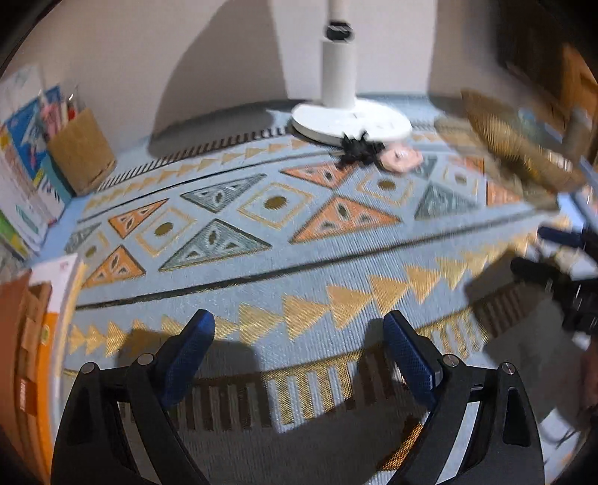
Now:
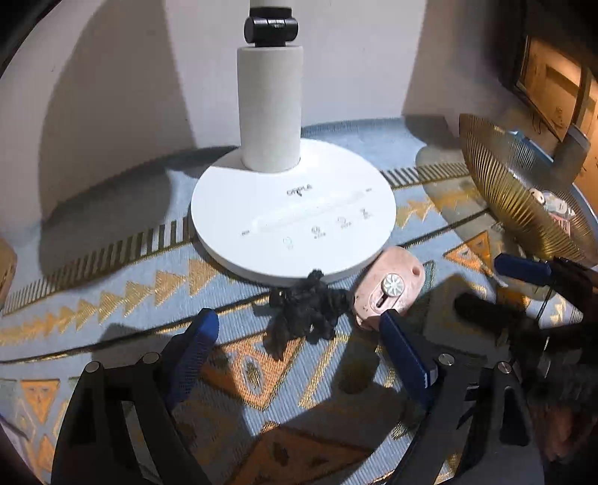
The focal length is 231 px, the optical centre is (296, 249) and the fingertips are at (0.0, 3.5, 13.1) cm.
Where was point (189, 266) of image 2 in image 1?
[291, 141]
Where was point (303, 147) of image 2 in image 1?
[357, 101]
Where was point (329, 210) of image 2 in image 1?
[373, 123]
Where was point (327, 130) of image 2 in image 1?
[372, 98]
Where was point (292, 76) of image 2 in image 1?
[351, 59]
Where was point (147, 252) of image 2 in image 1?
[260, 137]
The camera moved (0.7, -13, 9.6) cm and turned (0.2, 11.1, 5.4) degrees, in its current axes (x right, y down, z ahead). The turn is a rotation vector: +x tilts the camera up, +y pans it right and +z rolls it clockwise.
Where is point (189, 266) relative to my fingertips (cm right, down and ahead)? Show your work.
Same point in image 1: (291, 141)
Lens distortion: too large to triangulate
Depth ~ 14.1 cm
Right of the camera ~ -7.1 cm
Down from the camera ~ 1.2 cm
From the fingertips = (right, down, depth) - fingertips = (-7.1, 1.2, 14.1) - (0.0, 3.5, 13.1) = (-7.1, -2.3, 1.0) cm
Would closing now pinch that exact spot? no
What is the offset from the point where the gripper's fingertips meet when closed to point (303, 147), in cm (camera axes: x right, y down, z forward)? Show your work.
Same point in image 1: (357, 101)
Lens distortion: too large to triangulate
Depth ~ 20.0 cm
Right of the camera ~ 0.6 cm
Down from the camera ~ -9.5 cm
From the fingertips = (right, down, depth) - fingertips = (0.6, -9.5, 20.0) - (0.0, 3.5, 13.1) = (0.6, -13.0, 6.9) cm
Would closing now pinch that exact spot? no
